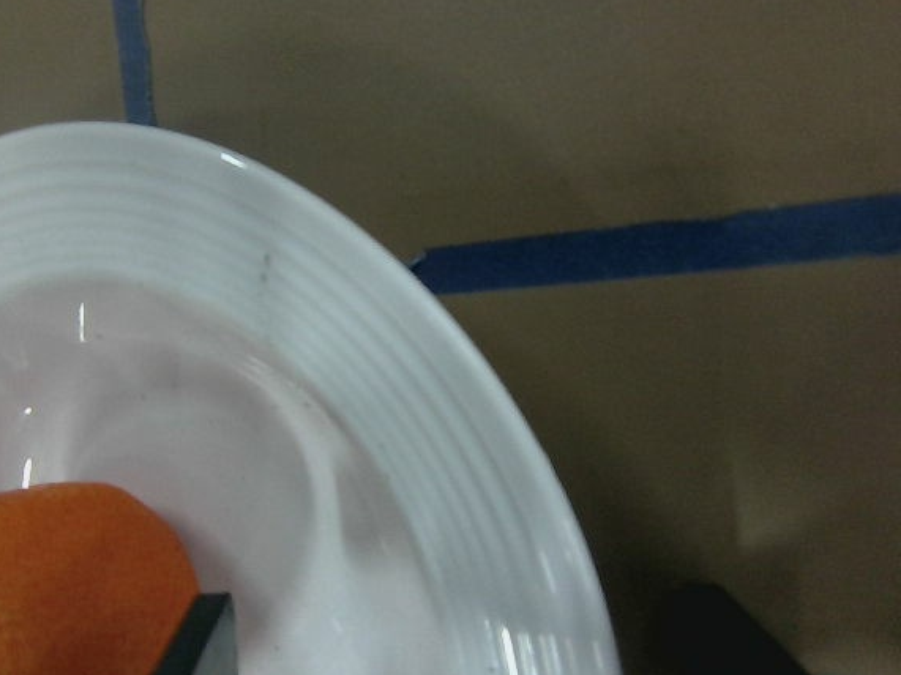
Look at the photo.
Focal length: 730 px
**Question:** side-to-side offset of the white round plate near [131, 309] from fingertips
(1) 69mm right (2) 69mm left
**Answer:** 2

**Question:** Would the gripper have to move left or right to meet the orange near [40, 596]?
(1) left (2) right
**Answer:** 1

